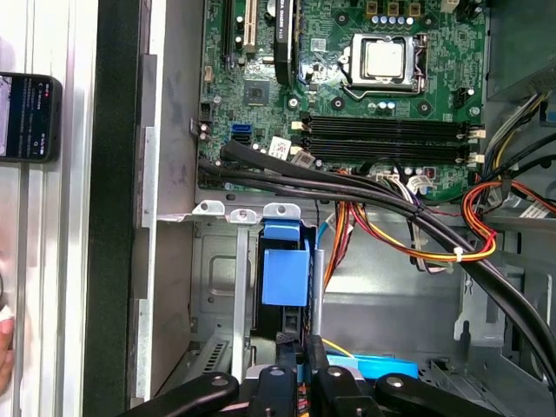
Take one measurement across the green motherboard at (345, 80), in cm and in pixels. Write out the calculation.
True size ≈ 24.5 cm
Endpoints: (201, 80), (482, 80)
Size in the image = 482 − 201 = 281 px
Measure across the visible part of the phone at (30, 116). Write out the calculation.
True size ≈ 7.9 cm
Endpoints: (29, 161), (31, 75)
Size in the image = √((31 − 29)² + (161 − 75)²) = 86 px
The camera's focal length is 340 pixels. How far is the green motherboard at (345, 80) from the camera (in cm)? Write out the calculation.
Distance = focal length × true size ÷ size in the image = 340 × 24.5 ÷ 281 = 29.6 cm
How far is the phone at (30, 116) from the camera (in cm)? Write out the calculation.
Distance = focal length × true size ÷ size in the image = 340 × 7.9 ÷ 86 = 31.2 cm
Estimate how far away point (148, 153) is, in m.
0.15
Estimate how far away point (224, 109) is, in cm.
30.0
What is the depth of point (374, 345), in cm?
31.6
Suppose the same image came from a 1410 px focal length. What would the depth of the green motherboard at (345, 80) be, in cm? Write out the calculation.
Distance = focal length × true size ÷ size in the image = 1410 × 24.5 ÷ 281 = 122.9 cm
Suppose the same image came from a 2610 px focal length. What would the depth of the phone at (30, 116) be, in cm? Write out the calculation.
Distance = focal length × true size ÷ size in the image = 2610 × 7.9 ÷ 86 = 239.8 cm
